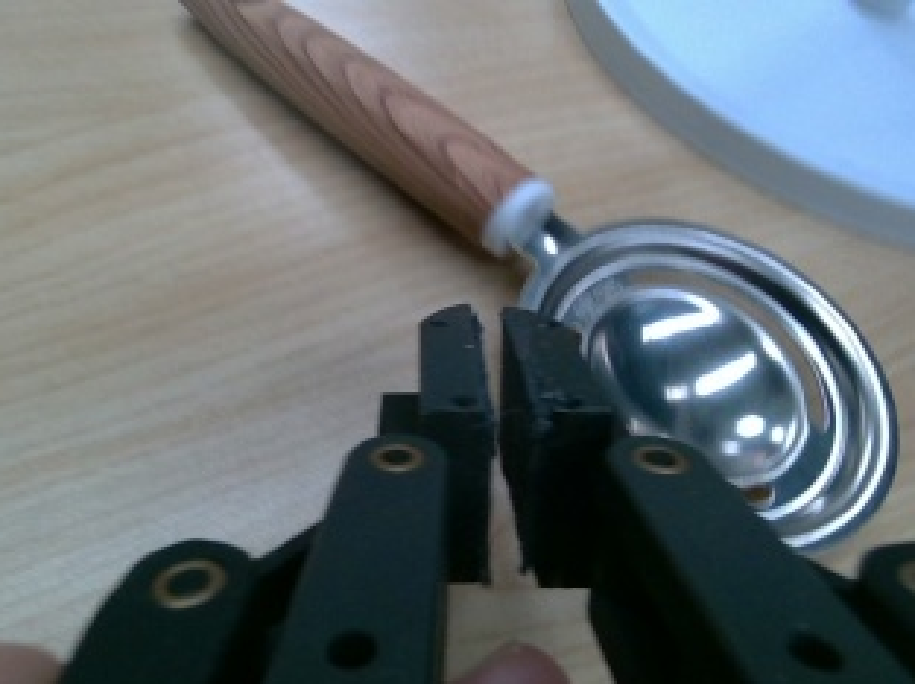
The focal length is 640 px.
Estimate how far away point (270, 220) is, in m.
0.143
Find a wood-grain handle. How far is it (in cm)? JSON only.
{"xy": [442, 162], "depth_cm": 13.5}
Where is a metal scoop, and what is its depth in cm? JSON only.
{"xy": [732, 361], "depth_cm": 11.5}
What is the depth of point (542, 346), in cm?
9.1
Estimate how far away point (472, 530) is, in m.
0.078
